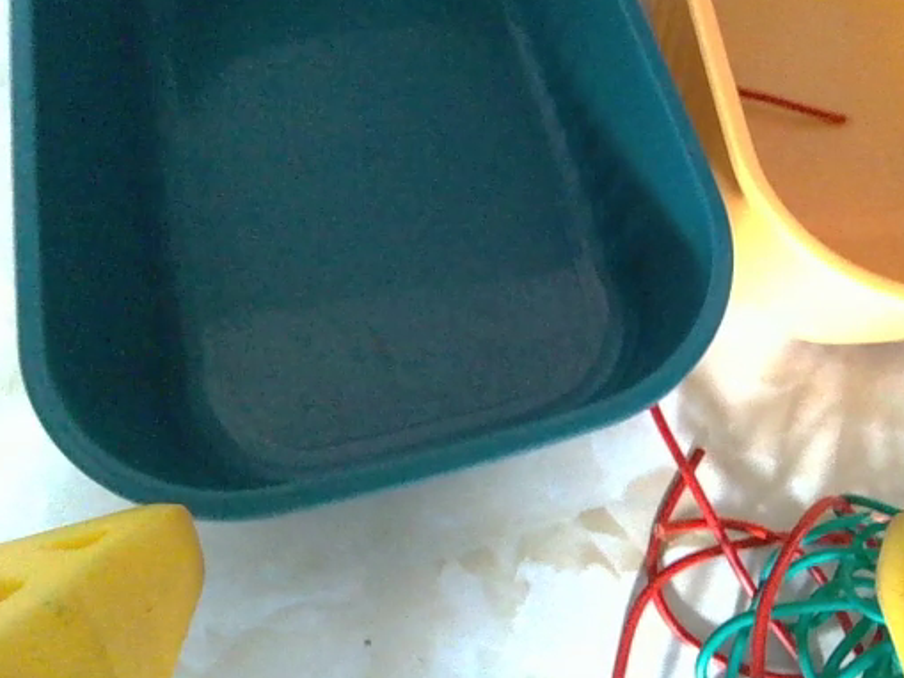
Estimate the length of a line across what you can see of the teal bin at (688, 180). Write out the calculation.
True span ≈ 16.6 cm
Opposite edges: (15, 189), (716, 189)
Span in pixels = 716 − 15 = 701 px
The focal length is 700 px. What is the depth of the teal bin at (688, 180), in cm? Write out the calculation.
Distance = focal length × true span / span in pixels = 700 × 16.6 / 701 = 16.6 cm
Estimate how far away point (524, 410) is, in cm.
21.4
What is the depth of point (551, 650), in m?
0.19
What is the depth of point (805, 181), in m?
0.26
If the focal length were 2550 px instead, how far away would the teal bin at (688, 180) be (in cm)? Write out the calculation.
Distance = focal length × true span / span in pixels = 2550 × 16.6 / 701 = 60.4 cm
